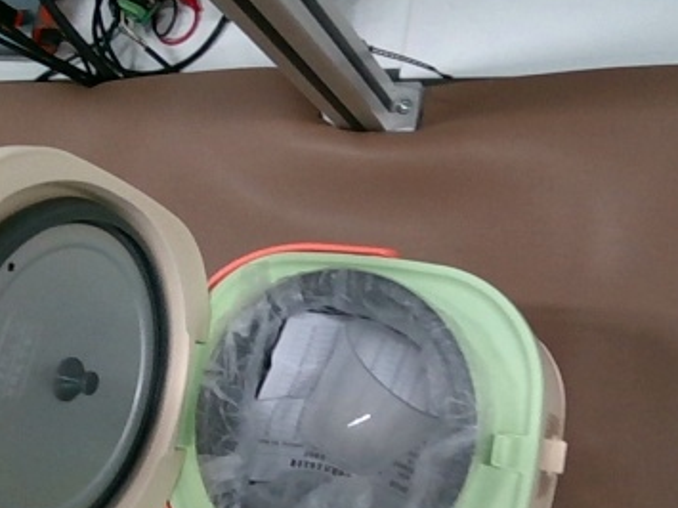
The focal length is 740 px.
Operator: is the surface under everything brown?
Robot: yes, it's brown
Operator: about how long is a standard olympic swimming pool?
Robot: it's 50 meters long.
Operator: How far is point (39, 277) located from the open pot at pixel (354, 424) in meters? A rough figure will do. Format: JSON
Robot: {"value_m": 0.14}
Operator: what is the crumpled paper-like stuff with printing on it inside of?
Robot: the open green container
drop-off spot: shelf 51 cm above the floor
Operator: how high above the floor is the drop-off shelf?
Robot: 51 cm
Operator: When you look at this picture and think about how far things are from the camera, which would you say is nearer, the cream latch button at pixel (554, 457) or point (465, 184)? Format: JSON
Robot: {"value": "cream latch button at pixel (554, 457)"}
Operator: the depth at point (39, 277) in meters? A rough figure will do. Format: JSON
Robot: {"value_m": 0.27}
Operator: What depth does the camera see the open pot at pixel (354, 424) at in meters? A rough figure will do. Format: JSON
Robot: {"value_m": 0.31}
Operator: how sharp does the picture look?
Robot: it's a bit soft and grainy, so fine print is hard to read.
